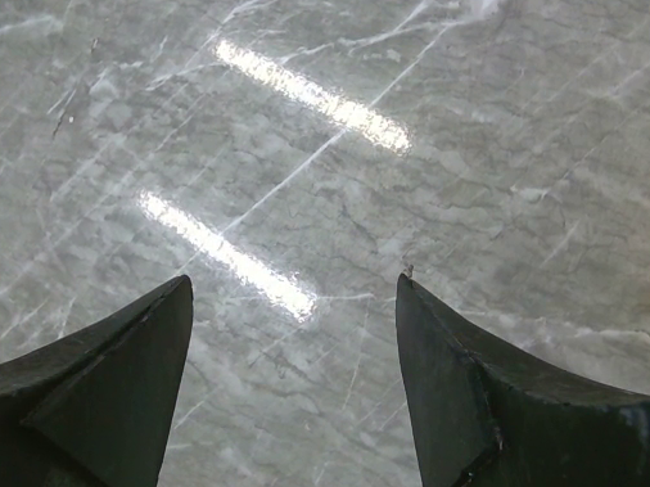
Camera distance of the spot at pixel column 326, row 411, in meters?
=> 0.296
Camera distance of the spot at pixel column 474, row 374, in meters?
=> 0.082
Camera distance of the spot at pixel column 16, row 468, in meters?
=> 0.063
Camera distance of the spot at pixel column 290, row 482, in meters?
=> 0.303
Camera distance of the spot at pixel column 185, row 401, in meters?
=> 0.325
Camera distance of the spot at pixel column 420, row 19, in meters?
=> 0.275
